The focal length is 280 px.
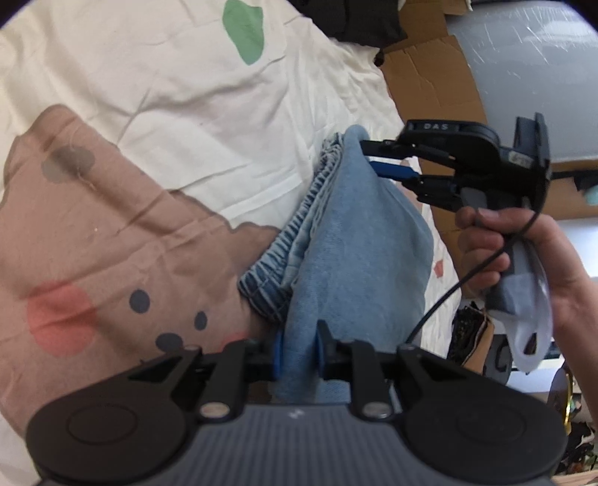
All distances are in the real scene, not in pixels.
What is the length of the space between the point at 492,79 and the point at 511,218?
58.3 cm

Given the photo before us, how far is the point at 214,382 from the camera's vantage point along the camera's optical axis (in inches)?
2.76

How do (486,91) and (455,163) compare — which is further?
(486,91)

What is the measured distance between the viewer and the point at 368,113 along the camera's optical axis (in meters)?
0.362

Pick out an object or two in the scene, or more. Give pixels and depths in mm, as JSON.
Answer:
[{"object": "bear-print bedsheet", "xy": [168, 112], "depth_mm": 137}]

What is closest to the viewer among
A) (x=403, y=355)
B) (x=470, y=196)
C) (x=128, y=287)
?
(x=403, y=355)

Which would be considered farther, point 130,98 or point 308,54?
point 308,54

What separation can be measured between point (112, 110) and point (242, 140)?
97 mm

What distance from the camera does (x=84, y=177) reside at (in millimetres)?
100

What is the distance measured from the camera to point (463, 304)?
2.453 ft

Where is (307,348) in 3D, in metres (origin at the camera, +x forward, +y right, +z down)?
(0.134, 0.005, 0.044)

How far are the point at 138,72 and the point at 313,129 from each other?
0.583ft

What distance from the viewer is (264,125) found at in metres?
0.199

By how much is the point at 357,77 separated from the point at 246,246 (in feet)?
1.064

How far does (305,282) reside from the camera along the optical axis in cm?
15.5

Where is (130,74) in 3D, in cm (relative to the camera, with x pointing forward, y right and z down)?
(11.2, -9.8, -10.8)

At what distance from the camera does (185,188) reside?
0.499 ft

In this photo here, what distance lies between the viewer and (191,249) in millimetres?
148
